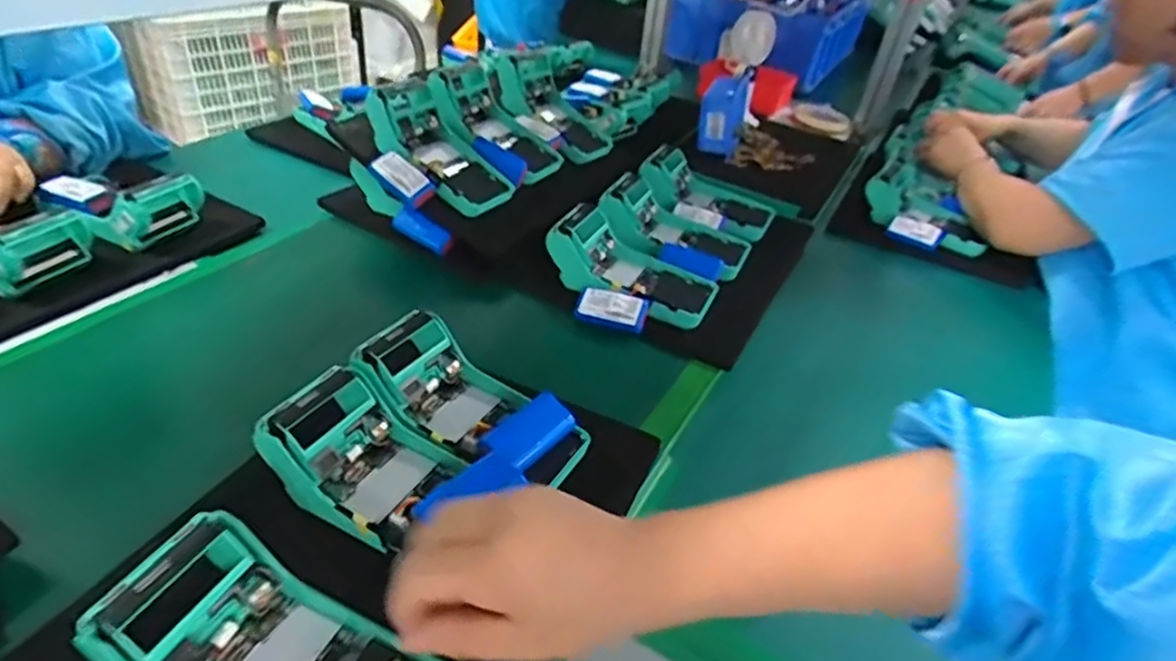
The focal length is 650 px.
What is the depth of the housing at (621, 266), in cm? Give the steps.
Endpoints: (550, 227), (700, 323)
Actual size ≈ 18.2 cm
Size in pixels = √((700 − 550)² + (323 − 227)²) = 178 px
Distance from the camera = focal length × actual size ÷ size in pixels = 650 × 18.2 ÷ 178 = 66.5 cm
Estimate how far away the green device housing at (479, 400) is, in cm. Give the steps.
Endpoints: (373, 335), (563, 481)
Actual size ≈ 17.7 cm
Size in pixels = √((563 − 373)² + (481 − 335)²) = 240 px
Distance from the camera = focal length × actual size ÷ size in pixels = 650 × 17.7 ÷ 240 = 47.9 cm
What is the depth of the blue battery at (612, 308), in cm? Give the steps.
Endpoints: (577, 301), (646, 318)
Actual size ≈ 6.9 cm
Size in pixels = √((646 − 577)² + (318 − 301)²) = 71 px
Distance from the camera = focal length × actual size ÷ size in pixels = 650 × 6.9 ÷ 71 = 63.2 cm
